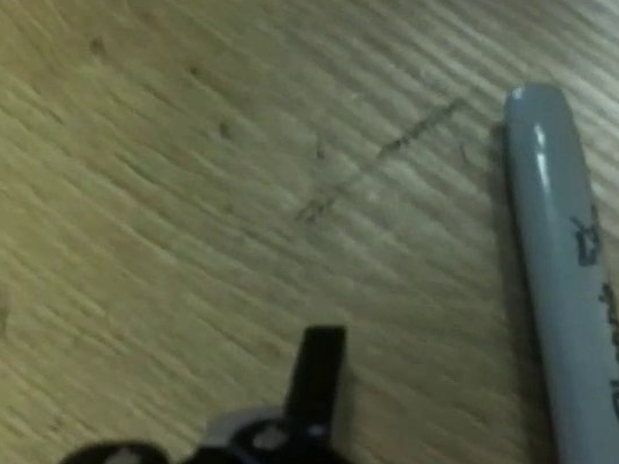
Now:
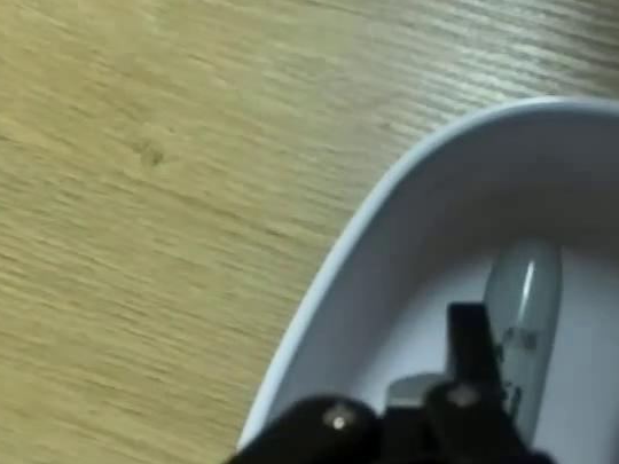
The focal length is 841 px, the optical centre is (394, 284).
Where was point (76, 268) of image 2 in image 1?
out of view
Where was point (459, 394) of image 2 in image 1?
on the gripper
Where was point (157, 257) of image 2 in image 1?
out of view
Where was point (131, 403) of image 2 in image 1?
out of view
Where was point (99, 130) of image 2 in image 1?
out of view
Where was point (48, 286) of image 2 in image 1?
out of view
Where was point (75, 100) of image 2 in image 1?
out of view
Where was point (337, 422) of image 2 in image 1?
on the gripper
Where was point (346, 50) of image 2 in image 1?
out of view
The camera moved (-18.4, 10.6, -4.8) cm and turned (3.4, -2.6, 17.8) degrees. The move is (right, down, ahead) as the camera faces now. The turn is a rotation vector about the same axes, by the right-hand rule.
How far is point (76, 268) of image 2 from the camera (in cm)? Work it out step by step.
In image 1: out of view, so can't triangulate
Depth ≈ 24.7 cm
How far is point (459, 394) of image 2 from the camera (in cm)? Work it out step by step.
In image 1: it moves with the camera, so can't triangulate
Depth ≈ 12.7 cm
